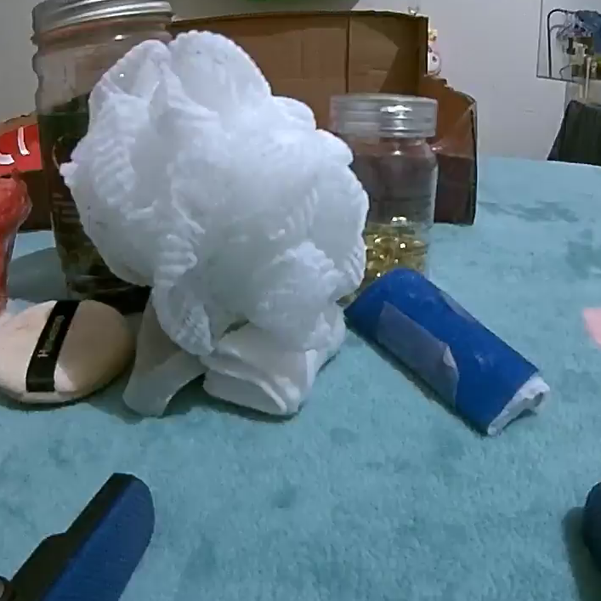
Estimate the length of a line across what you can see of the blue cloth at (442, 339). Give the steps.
Actual span ~ 2.5 cm
Edge pixels: (415, 373), (465, 311)
Apparent span = sqrt((465 - 415)**2 + (373 - 311)**2) = 80 px
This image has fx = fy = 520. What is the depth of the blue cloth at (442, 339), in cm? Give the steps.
Depth = focal length * actual span / apparent span = 520 * 2.5 / 80 = 16.2 cm
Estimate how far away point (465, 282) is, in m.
0.227
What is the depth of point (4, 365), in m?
0.137
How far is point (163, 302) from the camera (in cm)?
12.0
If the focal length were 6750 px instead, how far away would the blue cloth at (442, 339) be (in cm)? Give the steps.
Depth = focal length * actual span / apparent span = 6750 * 2.5 / 80 = 210.9 cm
